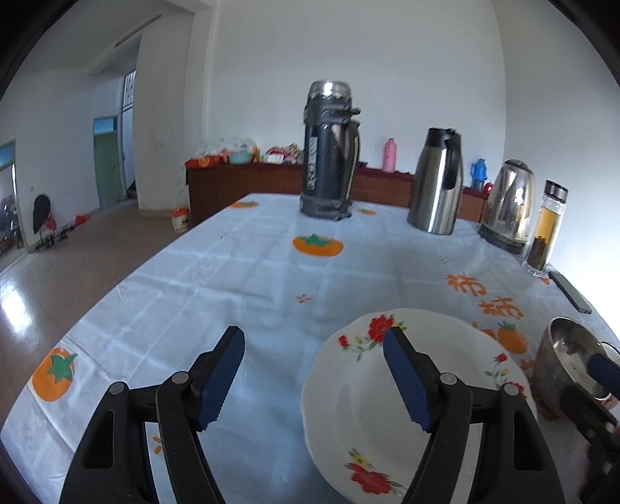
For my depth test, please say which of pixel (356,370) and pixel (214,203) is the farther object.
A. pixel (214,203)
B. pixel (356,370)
A
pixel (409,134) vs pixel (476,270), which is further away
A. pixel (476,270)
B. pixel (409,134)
B
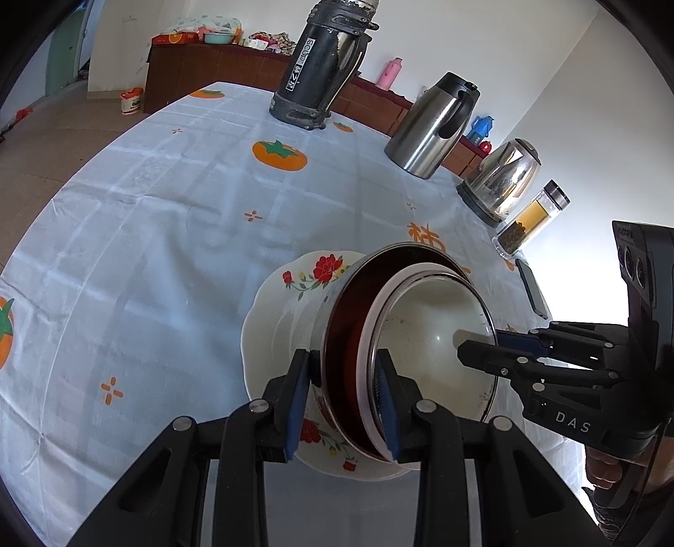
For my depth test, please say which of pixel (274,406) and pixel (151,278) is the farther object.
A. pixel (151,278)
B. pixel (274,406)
A
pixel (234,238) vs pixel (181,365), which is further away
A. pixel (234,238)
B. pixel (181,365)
A
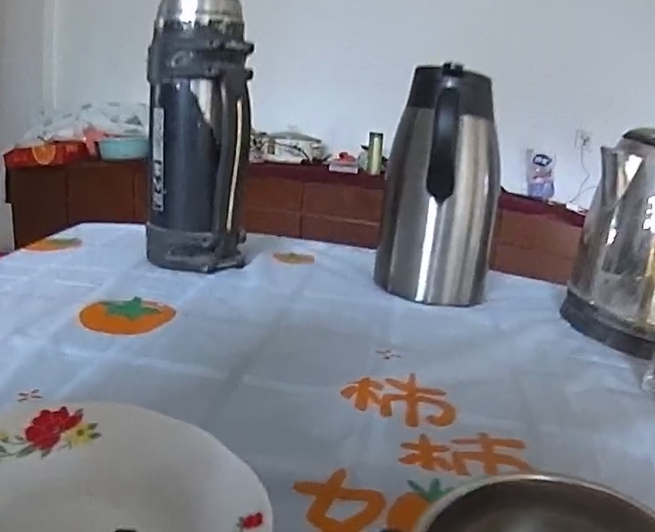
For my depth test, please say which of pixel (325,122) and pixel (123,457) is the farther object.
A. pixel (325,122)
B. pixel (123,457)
A
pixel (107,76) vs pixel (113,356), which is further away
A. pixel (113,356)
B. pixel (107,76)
B
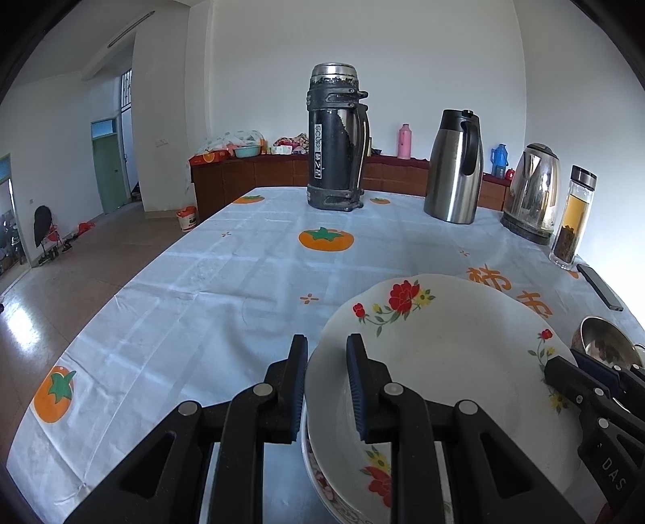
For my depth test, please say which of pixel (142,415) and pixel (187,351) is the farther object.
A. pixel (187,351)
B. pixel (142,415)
A
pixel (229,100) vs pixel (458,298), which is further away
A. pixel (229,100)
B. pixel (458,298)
A
